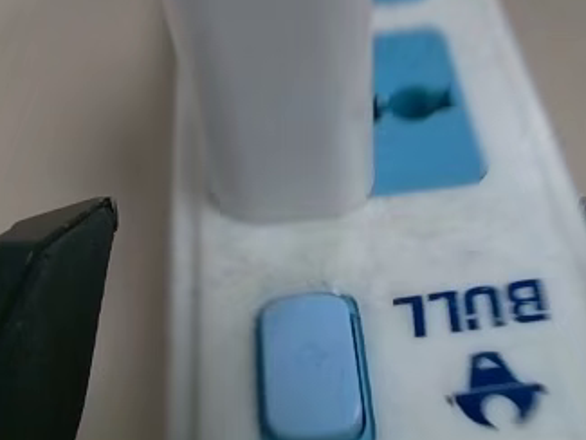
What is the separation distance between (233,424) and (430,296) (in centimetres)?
2.9

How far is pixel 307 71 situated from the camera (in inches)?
3.18

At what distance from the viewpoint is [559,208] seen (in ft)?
0.322

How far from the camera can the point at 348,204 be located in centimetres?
9.8

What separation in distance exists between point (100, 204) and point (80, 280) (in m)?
0.012

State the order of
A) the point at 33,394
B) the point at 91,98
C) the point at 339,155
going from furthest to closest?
the point at 91,98, the point at 339,155, the point at 33,394

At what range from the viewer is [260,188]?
94 millimetres

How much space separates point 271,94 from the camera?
8.4 centimetres

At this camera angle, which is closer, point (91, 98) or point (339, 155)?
point (339, 155)

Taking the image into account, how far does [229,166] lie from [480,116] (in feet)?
0.135

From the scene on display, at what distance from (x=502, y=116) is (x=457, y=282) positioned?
0.030m

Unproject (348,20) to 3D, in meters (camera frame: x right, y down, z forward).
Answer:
(0.006, -0.022, 0.077)

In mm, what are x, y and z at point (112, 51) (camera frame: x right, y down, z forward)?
(-43, -40, 165)

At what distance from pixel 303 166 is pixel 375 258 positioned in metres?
0.016

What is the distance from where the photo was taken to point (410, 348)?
89 millimetres

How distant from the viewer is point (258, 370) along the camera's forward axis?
87 millimetres

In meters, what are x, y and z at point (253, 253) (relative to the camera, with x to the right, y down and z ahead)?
(-0.005, 0.004, 0.097)

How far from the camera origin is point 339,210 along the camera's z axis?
9.8 centimetres

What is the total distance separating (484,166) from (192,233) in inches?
1.68

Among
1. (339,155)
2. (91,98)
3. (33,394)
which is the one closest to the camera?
(33,394)

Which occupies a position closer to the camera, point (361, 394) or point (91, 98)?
point (361, 394)

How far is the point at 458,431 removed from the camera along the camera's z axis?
8.3 cm

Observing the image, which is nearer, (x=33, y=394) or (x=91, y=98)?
(x=33, y=394)
